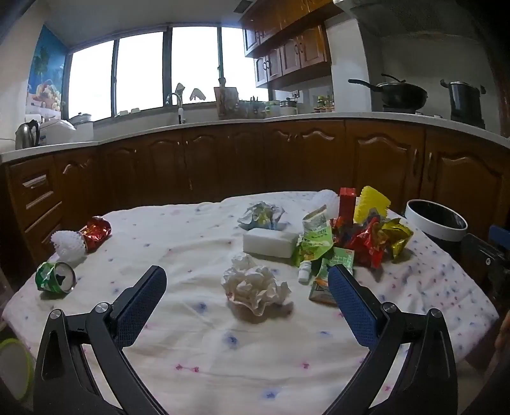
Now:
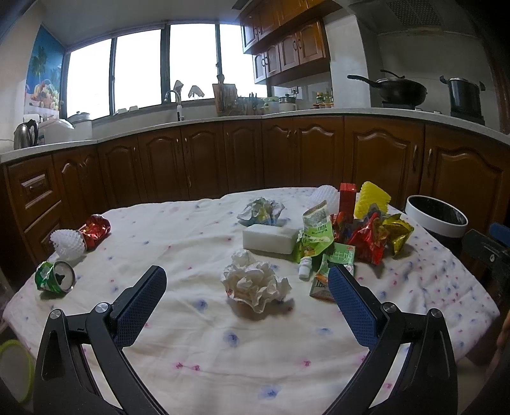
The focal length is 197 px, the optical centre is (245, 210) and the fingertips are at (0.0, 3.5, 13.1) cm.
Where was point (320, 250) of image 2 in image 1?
[320, 254]
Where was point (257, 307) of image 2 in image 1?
[257, 310]
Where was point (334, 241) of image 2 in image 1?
[334, 245]
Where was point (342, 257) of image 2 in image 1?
[342, 261]
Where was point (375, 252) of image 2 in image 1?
[374, 256]
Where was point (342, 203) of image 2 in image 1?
[341, 207]
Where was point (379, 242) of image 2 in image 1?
[379, 247]
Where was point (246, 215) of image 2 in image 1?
[246, 219]
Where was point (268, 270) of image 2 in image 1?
[268, 273]
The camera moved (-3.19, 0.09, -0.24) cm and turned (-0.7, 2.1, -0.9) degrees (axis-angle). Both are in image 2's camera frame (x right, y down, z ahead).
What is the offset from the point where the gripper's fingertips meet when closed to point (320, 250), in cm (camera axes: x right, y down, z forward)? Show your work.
In image 1: (320, 254)
Lens distortion: small
With the camera's turn undone = (320, 254) rotated by (0.7, -2.1, 0.9) degrees = (311, 252)
Shift in x = 311 − 320 = -9 px, too small to triangulate
Estimated depth ≈ 23.9 cm
Right of the camera ≈ 9.8 cm
Down from the camera ≈ 5.2 cm
From the fingertips = (right, down, depth) − fingertips = (9.8, 5.2, 23.9) − (0.0, 3.5, 13.1) = (9.8, 1.7, 10.8) cm
If I closed now, would that point be between the fingertips? no
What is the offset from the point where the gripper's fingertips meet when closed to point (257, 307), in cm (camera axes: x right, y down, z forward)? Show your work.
In image 1: (257, 310)
Lens distortion: small
With the camera's turn undone = (257, 310) rotated by (0.7, -2.1, 0.9) degrees = (248, 307)
Shift in x = 248 − 257 = -9 px, too small to triangulate
Estimated depth ≈ 18.7 cm
Right of the camera ≈ 1.2 cm
Down from the camera ≈ 10.1 cm
From the fingertips = (right, down, depth) − fingertips = (1.2, 10.1, 18.7) − (0.0, 3.5, 13.1) = (1.2, 6.6, 5.6) cm
If I closed now, would that point be between the fingertips? no
